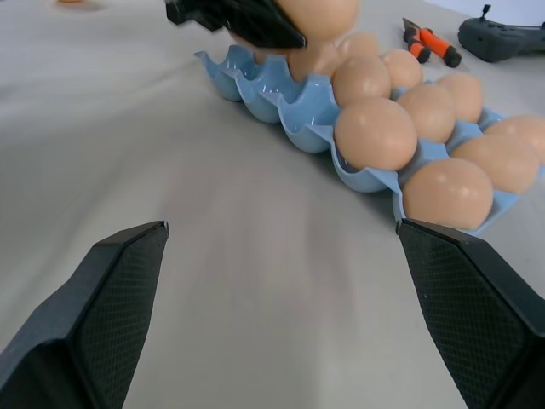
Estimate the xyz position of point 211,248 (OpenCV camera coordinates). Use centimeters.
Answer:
(-2.8, 2.3, 16.9)

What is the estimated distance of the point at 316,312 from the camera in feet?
0.49

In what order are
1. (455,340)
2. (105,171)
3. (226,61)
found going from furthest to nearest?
(226,61) > (105,171) > (455,340)

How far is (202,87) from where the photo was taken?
0.29 m

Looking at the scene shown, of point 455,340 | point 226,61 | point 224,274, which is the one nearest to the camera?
point 455,340

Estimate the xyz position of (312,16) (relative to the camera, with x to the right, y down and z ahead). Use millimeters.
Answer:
(25, -104, 188)

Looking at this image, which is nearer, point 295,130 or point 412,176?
point 412,176

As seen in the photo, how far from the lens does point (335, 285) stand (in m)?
0.16

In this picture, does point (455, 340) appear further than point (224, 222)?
No

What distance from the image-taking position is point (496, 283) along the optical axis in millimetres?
63

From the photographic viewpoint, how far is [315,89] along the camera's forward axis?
23.9 cm

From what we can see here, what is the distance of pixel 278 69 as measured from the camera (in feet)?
0.86

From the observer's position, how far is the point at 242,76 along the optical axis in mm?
249

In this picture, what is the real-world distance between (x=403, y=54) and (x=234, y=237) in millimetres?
201

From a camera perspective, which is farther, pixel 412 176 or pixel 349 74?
pixel 349 74

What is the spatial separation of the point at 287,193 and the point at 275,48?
0.09 meters

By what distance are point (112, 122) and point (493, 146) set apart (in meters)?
0.25

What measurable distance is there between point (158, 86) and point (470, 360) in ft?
0.93

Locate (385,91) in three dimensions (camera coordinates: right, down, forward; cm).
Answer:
(8.2, -7.8, 23.6)

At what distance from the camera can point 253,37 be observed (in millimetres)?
205

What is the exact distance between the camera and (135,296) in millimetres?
77

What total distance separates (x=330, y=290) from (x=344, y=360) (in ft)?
0.11

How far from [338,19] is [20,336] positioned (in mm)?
203
